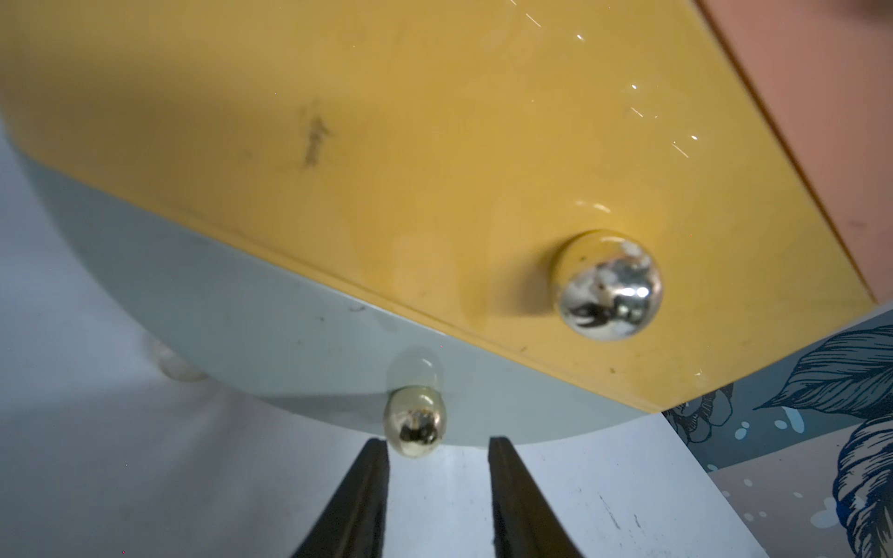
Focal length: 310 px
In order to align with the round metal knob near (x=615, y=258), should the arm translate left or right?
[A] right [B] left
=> [A]
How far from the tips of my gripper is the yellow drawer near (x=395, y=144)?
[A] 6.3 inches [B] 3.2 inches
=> [B]
